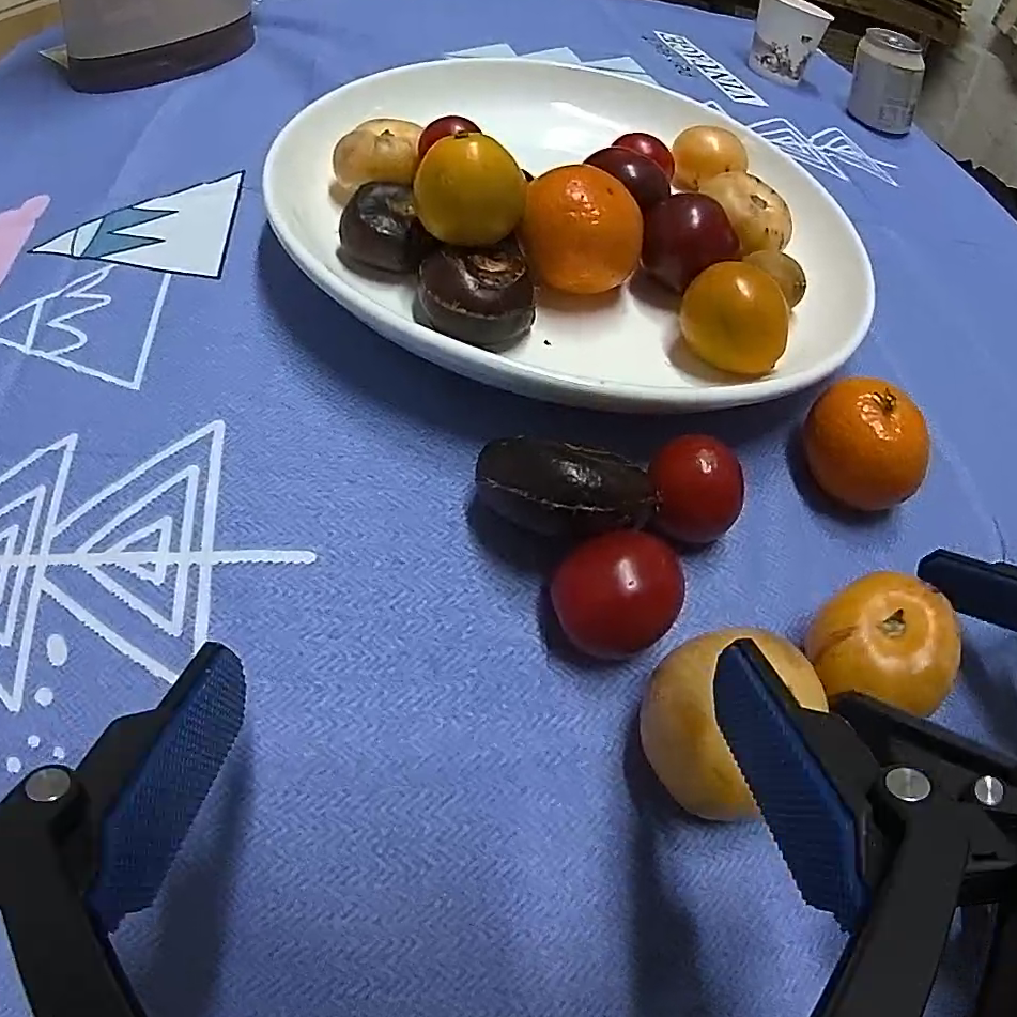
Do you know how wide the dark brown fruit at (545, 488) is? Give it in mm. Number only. 22
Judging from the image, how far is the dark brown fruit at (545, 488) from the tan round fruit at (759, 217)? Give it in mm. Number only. 170
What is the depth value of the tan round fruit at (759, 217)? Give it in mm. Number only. 239
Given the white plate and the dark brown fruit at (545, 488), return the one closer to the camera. dark brown fruit
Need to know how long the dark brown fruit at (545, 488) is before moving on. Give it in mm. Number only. 46
